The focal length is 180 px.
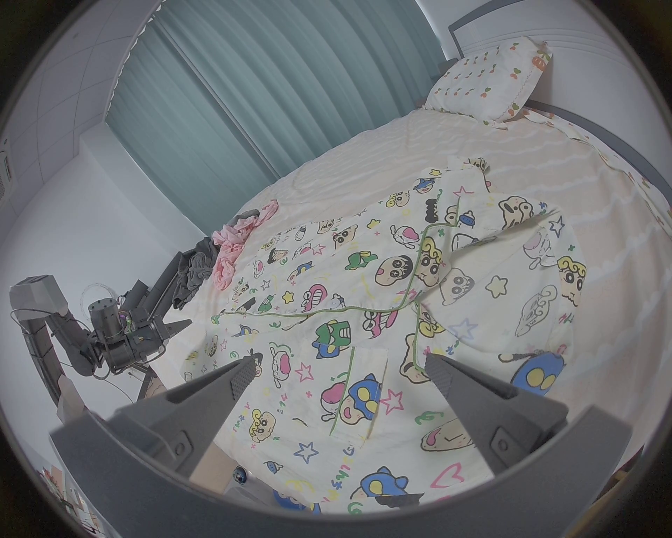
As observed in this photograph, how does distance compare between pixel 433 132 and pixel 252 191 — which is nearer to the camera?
pixel 433 132

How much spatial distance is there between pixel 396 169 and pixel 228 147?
1.766m

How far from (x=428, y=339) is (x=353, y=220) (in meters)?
0.242

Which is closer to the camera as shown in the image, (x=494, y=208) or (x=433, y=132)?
(x=494, y=208)

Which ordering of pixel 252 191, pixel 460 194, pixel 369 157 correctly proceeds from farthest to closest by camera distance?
pixel 252 191, pixel 369 157, pixel 460 194

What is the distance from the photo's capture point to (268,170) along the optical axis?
1525mm

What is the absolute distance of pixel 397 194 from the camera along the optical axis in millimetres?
298

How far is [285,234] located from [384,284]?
1.046 feet

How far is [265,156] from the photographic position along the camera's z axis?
56.29 inches

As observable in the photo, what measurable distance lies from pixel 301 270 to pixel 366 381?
8.82 inches

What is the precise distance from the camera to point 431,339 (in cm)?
13.8

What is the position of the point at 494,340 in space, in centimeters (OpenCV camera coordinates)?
(12.5, 5.6, 10.9)

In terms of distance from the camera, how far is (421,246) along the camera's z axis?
0.553 ft

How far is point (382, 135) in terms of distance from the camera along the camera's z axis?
725 mm

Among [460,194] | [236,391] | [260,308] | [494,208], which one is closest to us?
[236,391]

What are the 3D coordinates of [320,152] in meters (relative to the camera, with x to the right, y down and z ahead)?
(-0.130, -0.988, 1.363)

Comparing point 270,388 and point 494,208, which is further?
point 270,388

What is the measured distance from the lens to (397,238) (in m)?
0.253

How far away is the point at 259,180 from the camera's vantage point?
1615 mm

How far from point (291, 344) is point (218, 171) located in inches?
82.73

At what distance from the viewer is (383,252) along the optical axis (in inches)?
9.99

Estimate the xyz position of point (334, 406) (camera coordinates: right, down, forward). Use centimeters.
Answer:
(-0.1, 13.7, 15.6)
